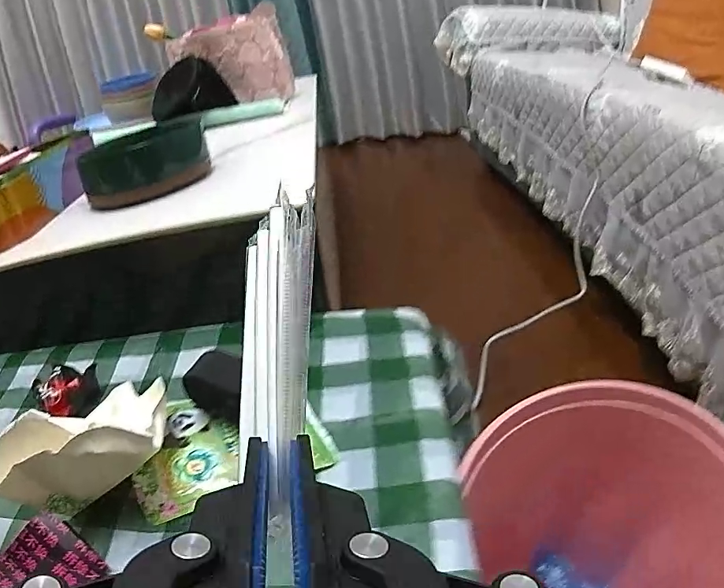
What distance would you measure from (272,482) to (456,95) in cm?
224.3

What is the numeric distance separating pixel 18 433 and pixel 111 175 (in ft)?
0.979

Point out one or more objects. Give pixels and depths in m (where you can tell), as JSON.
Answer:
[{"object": "crumpled cream paper bag", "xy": [80, 449], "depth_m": 0.198}, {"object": "red-black wrapper", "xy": [61, 387], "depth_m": 0.318}, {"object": "pink bin", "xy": [625, 528], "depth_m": 0.363}, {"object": "grey quilted sofa", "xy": [710, 230]}, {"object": "pink-and-black wrapper", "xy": [40, 560], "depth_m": 0.180}, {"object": "green snack wrapper", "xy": [191, 473], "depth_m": 0.255}]

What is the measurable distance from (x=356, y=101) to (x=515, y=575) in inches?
87.32

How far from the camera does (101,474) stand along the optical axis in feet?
0.728

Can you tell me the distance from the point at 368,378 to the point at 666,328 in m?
0.579

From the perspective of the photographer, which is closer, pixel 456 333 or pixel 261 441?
pixel 261 441

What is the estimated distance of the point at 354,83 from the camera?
6.689 feet

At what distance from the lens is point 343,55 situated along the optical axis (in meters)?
1.962

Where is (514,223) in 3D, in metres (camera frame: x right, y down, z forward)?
(0.429, -0.197, 1.295)

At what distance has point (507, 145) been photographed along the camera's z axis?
1.307m

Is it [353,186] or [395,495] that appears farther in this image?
[353,186]

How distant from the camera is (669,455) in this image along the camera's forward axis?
1.058 feet

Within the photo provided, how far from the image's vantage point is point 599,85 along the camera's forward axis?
811 mm

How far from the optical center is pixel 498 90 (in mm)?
1283

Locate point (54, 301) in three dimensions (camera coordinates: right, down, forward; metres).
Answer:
(-0.279, 0.003, 0.379)

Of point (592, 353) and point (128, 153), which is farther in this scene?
point (592, 353)

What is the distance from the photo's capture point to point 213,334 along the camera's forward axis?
1.281ft
